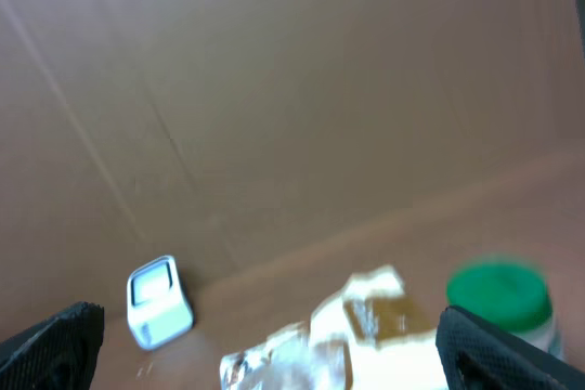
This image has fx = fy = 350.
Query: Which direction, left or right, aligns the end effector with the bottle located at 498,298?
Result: Right.
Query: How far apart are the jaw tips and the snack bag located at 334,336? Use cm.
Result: 24.1 cm.
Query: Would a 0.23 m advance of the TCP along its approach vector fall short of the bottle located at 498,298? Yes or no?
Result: No.
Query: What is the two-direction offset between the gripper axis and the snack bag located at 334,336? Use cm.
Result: Right: 5.5 cm / down: 17.3 cm.
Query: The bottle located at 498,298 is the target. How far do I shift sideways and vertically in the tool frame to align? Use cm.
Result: Right: 15.8 cm / down: 9.6 cm.
